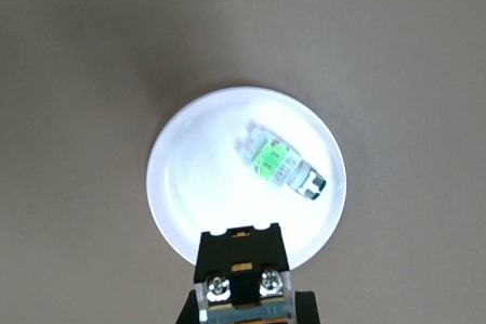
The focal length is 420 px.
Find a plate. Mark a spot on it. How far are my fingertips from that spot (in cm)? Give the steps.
Where the fingertips would meet: at (252, 312), depth ~ 16.4 cm
Plate: at (204, 190), depth ~ 40.1 cm
Forward = object depth - fingertip depth = 40.1 - 16.4 = 23.7 cm
Right of the fingertips ~ -6.1 cm
Down from the fingertips ~ -3.1 cm
Straight-line distance = sqrt(forward**2 + right**2 + down**2) = sqrt(23.7**2 + (-6.1)**2 + (-3.1)**2) = 24.7 cm
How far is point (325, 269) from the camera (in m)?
0.430
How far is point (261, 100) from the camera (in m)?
0.378
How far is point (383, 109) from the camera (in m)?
0.397
